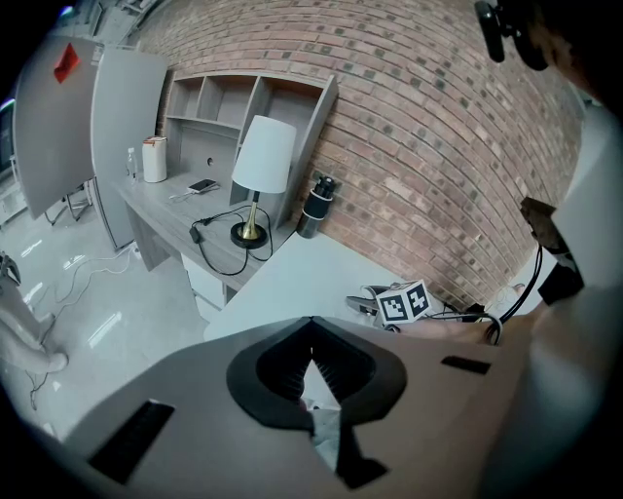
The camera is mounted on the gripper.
Measured from the camera, the spot at pixel (x=347, y=171) is 547 millimetres away.
From the viewpoint of this photo, the spot at pixel (x=379, y=215) is 593 millimetres away.
Of the spot at pixel (x=216, y=335) and the spot at pixel (x=311, y=312), the camera is closer to the spot at pixel (x=216, y=335).
The segment joining the spot at pixel (x=216, y=335) and the spot at pixel (x=311, y=312) has a length of 231 millimetres.
Of the spot at pixel (x=414, y=301) and the spot at pixel (x=230, y=272), the one nearer the lens is the spot at pixel (x=414, y=301).
